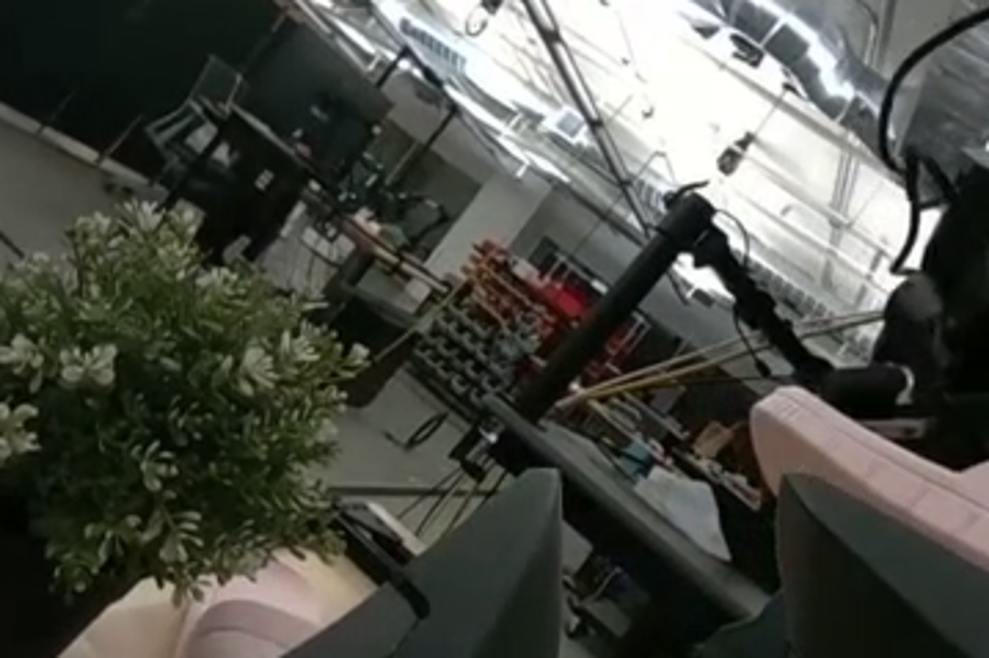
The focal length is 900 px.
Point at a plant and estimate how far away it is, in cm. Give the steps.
Location: (117, 373)
Opposite edges: (19, 512), (266, 284)
Size in pixels = √((266 − 19)² + (512 − 284)²) = 336 px
Actual size ≈ 13.5 cm
Distance from the camera = focal length × actual size ÷ size in pixels = 900 × 13.5 ÷ 336 = 36.2 cm
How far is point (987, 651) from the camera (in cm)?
6.3
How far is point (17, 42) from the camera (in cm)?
388.5
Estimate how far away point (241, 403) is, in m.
0.377
